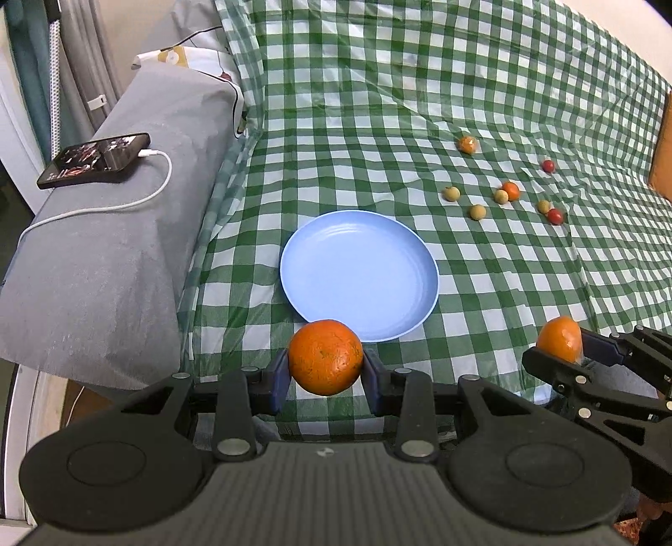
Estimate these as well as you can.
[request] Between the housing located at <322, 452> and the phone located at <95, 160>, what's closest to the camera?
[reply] The housing
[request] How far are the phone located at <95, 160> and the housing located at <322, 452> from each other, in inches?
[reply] About 14.9in
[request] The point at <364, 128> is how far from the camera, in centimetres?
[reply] About 59.9cm
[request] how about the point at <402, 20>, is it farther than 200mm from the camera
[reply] Yes
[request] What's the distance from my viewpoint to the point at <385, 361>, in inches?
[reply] About 13.5in
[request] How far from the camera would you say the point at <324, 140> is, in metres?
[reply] About 0.573m
